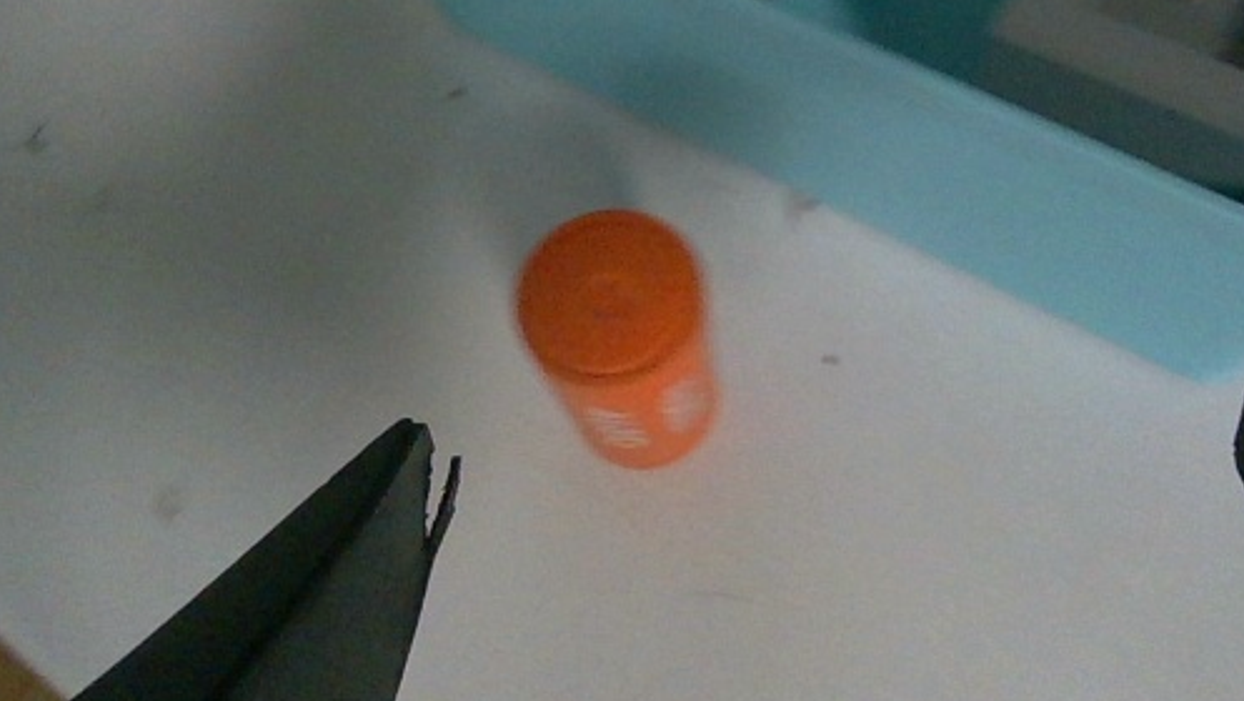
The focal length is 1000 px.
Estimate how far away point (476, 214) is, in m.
0.353
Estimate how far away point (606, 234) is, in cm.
24.4
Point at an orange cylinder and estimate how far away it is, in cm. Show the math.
Position in the image: (609, 286)
Endpoints: (530, 352), (704, 328)
Apparent span = sqrt((704 - 530)^2 + (352 - 328)^2) = 176 px
Physical span: about 4.1 cm
Distance = focal length * physical span / apparent span = 1000 * 4.1 / 176 = 23.3 cm
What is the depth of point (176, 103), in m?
0.381
